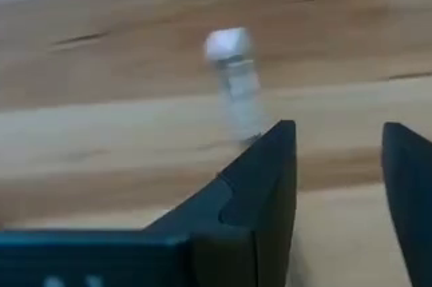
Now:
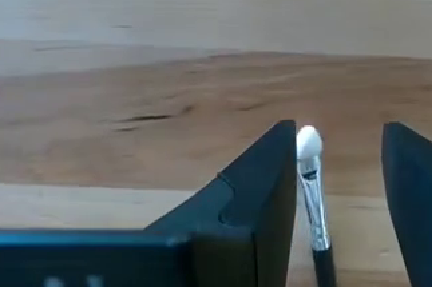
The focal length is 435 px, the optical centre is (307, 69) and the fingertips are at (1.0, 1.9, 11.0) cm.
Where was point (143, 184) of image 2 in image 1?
[87, 102]
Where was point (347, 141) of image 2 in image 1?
[263, 40]
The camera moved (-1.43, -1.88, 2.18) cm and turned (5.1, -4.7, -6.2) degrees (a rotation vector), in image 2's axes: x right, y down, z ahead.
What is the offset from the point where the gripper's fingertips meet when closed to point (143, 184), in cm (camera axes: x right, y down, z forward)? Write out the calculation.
Match in image 1: (87, 102)
Lens distortion: small
Without the rotation = (87, 102) rotated by (-5.1, 4.7, 6.2) degrees = (124, 118)
Disparity in y = 118 − 184 = -66 px
Pixels from centre = 118 − 69 = 49 px
Depth = (focal length × move down − pixels from centre × move ahead) ÷ disparity = (435 × (-1.88) − 49 × 2.18) ÷ (-66) = (-817.8 − 106.82) ÷ (-66) = -924.62 ÷ (-66) = 14.0 cm
Right of the camera = (x − centre x) × depth ÷ focal length = (143 − 307) × 14.0 ÷ 435 = -5.3 cm
Down from the camera = (y − centre y) × depth ÷ focal length = (184 − 69) × 14.0 ÷ 435 = 3.7 cm
From the fingertips = (right, down, depth) − fingertips = (-5.3, 3.7, 14.0) − (1.0, 1.9, 11.0) = (-6.3, 1.8, 3.0) cm
Between the fingers? no
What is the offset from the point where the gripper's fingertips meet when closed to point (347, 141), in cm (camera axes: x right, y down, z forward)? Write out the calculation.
Match in image 1: (263, 40)
Lens distortion: small
Without the rotation = (263, 40) rotated by (-5.1, 4.7, 6.2) degrees = (300, 76)
Disparity in y = 76 − 141 = -65 px
Pixels from centre = 76 − 69 = 7 px
Depth = (focal length × move down − pixels from centre × move ahead) ÷ disparity = (435 × (-1.88) − 7 × 2.18) ÷ (-65) = (-817.8 − 15.26) ÷ (-65) = -833.06 ÷ (-65) = 12.8 cm
Right of the camera = (x − centre x) × depth ÷ focal length = (347 − 307) × 12.8 ÷ 435 = 1.2 cm
Down from the camera = (y − centre y) × depth ÷ focal length = (141 − 69) × 12.8 ÷ 435 = 2.1 cm
From the fingertips = (right, down, depth) − fingertips = (1.2, 2.1, 12.8) − (1.0, 1.9, 11.0) = (0.2, 0.2, 1.8) cm
Between the fingers? no
